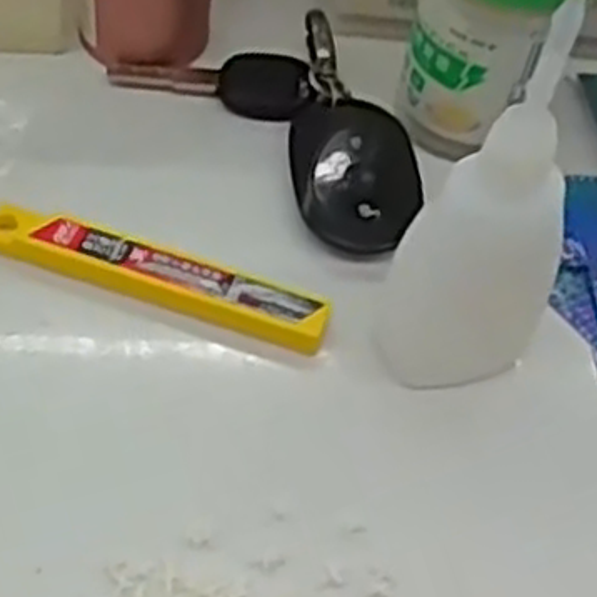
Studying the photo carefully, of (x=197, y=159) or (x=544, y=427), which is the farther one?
(x=197, y=159)

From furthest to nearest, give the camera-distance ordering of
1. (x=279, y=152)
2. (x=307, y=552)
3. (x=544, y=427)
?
(x=279, y=152) → (x=544, y=427) → (x=307, y=552)

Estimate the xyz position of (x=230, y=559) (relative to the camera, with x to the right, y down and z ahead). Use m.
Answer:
(-0.016, 0.064, 0.275)

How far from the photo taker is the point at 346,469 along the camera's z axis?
11.71 inches

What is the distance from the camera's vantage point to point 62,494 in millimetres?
280

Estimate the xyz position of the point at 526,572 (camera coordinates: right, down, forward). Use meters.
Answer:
(0.057, 0.068, 0.284)

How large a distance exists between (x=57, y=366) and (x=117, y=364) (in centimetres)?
1.6

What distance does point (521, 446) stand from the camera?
310mm

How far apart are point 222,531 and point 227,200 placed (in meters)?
0.117

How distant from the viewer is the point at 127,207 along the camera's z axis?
1.164ft

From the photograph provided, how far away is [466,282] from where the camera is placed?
0.288m

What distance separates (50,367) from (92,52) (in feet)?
0.435

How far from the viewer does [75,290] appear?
1.039 feet

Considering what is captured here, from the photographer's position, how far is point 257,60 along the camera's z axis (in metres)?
0.389

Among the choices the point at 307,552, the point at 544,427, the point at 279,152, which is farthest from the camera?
the point at 279,152

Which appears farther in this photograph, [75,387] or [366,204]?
[366,204]

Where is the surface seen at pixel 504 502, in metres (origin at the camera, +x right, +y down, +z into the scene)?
(0.053, 0.053, 0.298)

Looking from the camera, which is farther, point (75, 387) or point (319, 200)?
point (319, 200)

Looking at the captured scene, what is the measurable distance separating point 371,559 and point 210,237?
4.62 inches

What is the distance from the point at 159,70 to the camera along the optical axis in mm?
383

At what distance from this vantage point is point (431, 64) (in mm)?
359

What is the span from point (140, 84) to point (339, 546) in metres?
0.177

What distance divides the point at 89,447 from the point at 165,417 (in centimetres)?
2.2
